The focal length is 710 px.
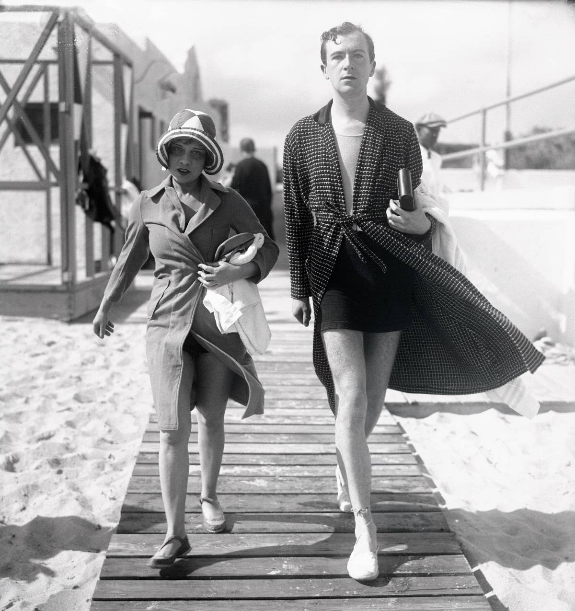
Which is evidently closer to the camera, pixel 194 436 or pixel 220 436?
pixel 220 436

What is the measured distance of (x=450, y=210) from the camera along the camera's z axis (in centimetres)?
673

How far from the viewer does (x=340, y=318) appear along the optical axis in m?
2.44

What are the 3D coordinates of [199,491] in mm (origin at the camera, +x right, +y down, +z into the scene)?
(-377, 797, 3037)

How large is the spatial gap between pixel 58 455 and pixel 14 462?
0.71 ft

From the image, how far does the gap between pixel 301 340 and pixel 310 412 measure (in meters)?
2.23

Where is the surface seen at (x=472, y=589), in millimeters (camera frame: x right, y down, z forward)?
(600, 919, 2293)

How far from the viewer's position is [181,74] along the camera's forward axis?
15.2 metres

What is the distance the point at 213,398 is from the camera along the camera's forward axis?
8.13 ft

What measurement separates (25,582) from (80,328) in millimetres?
4789

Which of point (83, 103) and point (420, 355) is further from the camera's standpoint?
point (83, 103)

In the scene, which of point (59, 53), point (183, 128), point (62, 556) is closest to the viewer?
point (183, 128)

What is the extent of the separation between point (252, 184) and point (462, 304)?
622 centimetres

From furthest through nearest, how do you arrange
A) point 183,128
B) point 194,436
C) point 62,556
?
point 194,436 > point 62,556 > point 183,128

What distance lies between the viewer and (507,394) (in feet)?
9.07

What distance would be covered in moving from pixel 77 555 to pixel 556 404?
3.31 m

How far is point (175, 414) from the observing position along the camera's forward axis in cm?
231

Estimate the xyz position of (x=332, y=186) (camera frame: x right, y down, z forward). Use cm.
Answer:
(15, -41, 243)

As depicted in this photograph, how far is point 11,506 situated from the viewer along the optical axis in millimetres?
3068

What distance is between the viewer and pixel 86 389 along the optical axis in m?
4.89

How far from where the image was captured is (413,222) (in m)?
2.38

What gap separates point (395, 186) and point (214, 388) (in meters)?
0.95

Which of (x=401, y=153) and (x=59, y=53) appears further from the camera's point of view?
(x=59, y=53)
